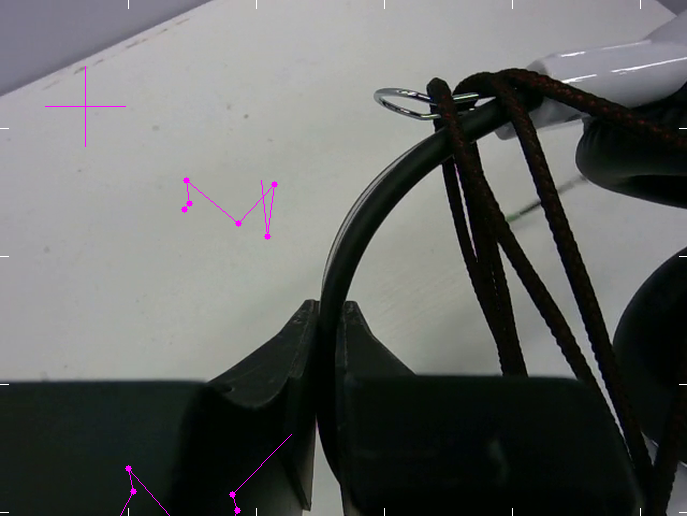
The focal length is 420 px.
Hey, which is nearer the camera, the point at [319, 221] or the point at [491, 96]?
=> The point at [491, 96], it seems.
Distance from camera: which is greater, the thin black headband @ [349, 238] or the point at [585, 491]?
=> The thin black headband @ [349, 238] is farther.
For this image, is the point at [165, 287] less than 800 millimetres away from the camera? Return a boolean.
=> True
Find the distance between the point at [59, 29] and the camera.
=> Roughly 504 millimetres.
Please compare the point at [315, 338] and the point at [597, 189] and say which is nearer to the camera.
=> The point at [315, 338] is nearer.
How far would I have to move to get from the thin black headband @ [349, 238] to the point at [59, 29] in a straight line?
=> About 585 millimetres.
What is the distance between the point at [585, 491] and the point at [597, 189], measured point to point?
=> approx 489 millimetres
